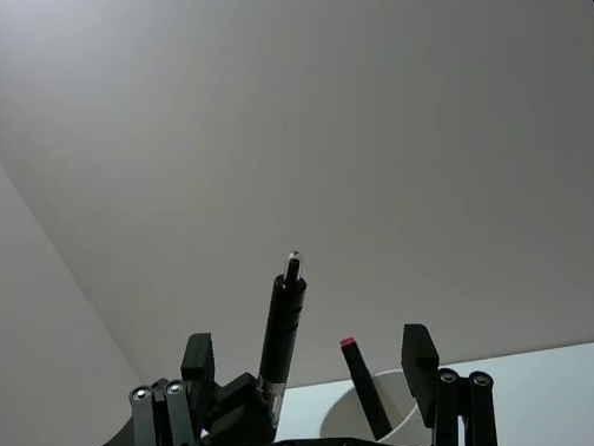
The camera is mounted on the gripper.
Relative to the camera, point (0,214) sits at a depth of 85cm.
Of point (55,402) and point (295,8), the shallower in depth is point (295,8).
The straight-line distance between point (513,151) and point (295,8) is 25cm.
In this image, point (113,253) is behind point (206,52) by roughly 28cm.
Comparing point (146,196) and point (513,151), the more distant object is point (146,196).
